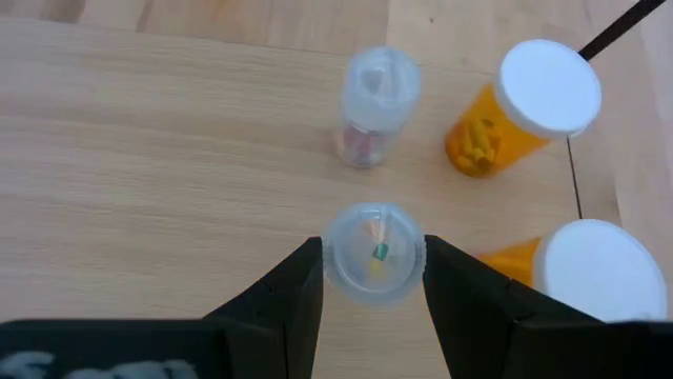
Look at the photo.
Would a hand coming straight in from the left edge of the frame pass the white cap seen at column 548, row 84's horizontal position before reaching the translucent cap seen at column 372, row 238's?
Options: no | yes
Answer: no
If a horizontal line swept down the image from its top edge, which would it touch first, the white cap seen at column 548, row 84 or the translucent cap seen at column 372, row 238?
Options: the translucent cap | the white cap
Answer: the white cap
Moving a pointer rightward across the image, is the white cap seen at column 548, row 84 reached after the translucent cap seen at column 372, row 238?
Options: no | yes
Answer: yes
